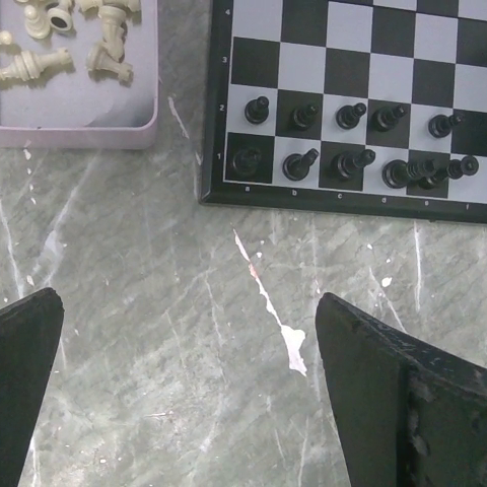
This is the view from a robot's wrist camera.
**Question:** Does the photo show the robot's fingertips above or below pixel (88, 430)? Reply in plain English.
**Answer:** In the photo, the robot's fingertips are above pixel (88, 430).

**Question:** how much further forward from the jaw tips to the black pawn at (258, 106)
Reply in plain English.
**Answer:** Looks like 157 mm.

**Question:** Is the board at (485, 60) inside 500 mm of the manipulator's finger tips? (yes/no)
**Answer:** Yes

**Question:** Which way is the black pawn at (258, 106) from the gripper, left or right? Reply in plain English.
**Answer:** Right!

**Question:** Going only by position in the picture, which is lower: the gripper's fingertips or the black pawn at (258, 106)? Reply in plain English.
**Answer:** The gripper's fingertips are lower in the picture.

